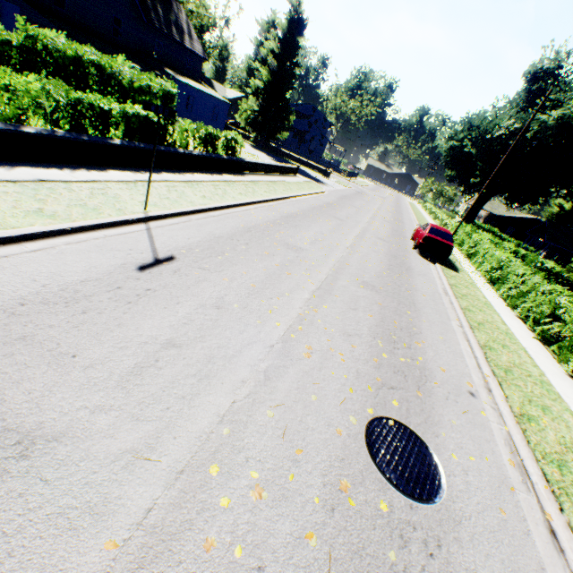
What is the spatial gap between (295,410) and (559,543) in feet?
12.0

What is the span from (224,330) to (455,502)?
12.5 feet

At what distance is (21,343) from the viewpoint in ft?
10.5

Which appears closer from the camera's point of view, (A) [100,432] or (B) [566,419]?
(A) [100,432]

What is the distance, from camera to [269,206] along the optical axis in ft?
42.4

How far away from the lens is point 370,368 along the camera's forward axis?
525 centimetres

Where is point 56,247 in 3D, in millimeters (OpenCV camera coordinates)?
(-3914, -664, 4883)

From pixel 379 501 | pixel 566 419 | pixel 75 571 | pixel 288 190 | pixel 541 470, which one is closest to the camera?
pixel 75 571

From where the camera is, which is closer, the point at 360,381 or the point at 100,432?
the point at 100,432

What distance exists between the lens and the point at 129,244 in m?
5.80

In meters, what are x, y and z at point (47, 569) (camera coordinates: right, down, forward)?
(-1.61, 1.91, 1.93)

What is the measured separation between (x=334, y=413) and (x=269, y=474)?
135cm

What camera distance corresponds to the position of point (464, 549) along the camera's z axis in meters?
3.10

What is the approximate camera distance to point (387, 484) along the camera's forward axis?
3.40 m

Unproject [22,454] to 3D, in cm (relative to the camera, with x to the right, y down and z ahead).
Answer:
(-220, 140, 239)

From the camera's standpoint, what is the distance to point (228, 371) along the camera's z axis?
396 centimetres

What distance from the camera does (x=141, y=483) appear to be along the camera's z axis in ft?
8.27

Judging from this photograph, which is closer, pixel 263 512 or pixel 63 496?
pixel 63 496

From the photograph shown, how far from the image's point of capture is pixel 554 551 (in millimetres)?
3496

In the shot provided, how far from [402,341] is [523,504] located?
3245 millimetres

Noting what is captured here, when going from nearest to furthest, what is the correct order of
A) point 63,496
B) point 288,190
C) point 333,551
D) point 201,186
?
point 63,496
point 333,551
point 201,186
point 288,190

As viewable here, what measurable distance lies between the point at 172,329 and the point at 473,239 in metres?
24.0

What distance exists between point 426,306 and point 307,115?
6743 centimetres
